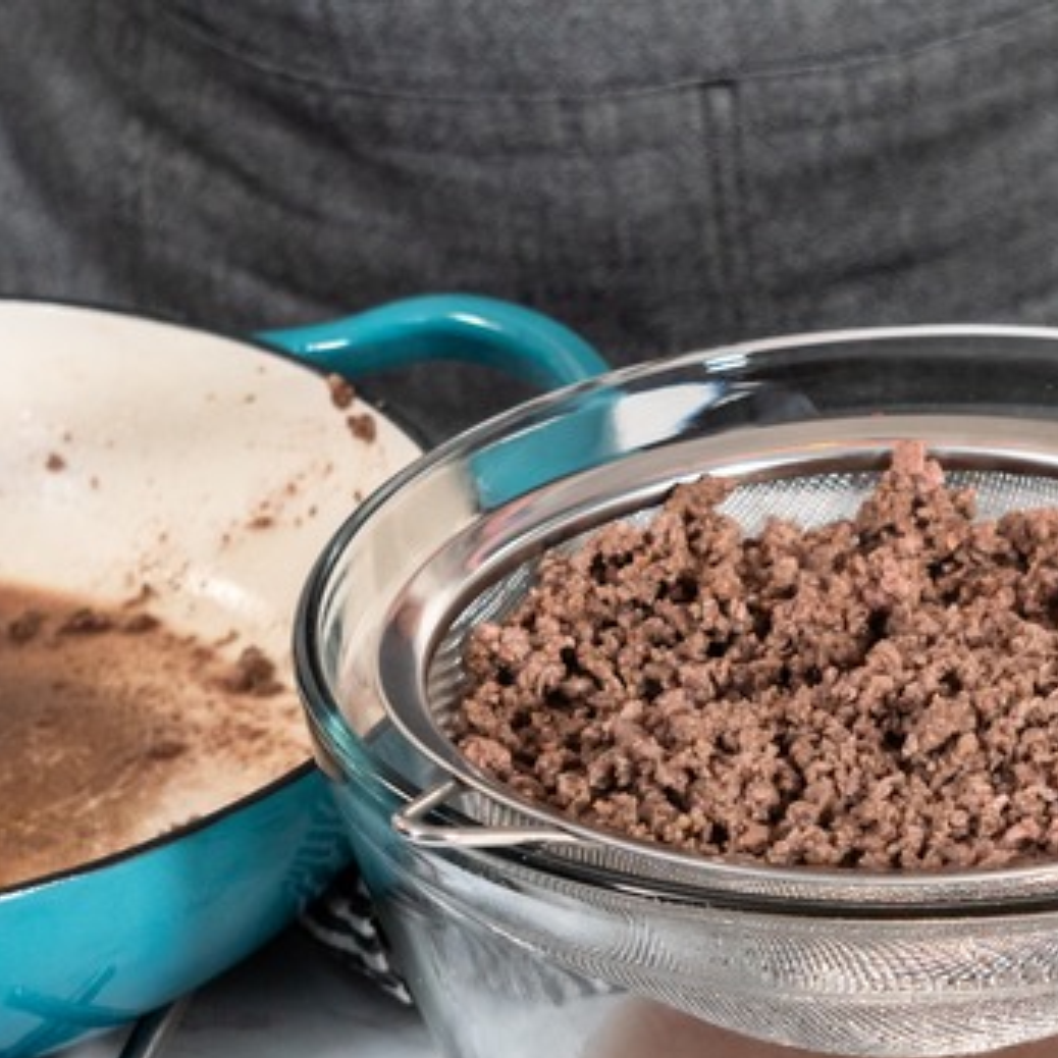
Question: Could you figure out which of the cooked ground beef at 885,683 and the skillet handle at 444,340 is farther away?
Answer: the skillet handle

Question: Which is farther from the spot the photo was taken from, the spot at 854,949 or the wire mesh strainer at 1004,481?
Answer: the wire mesh strainer at 1004,481

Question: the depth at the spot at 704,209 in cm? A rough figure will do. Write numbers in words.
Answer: one hundred twenty-five centimetres

